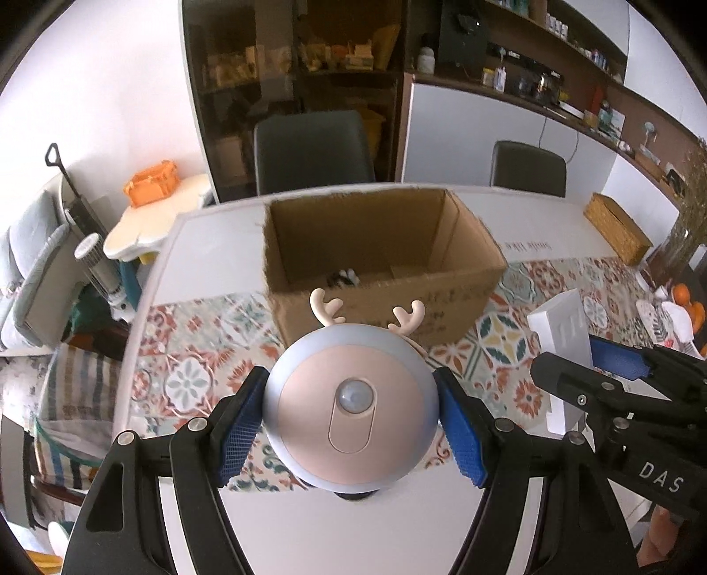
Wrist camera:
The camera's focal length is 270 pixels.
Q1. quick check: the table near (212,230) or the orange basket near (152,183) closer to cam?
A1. The table.

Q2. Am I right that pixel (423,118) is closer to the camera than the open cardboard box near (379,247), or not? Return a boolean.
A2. False

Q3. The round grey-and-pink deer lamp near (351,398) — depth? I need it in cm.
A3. 9 centimetres.

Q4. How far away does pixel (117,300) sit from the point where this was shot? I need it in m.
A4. 1.13 metres.

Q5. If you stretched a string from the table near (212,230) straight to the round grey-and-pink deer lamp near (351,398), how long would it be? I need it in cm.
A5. 55 centimetres.

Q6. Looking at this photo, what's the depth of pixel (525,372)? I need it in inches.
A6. 13 inches.

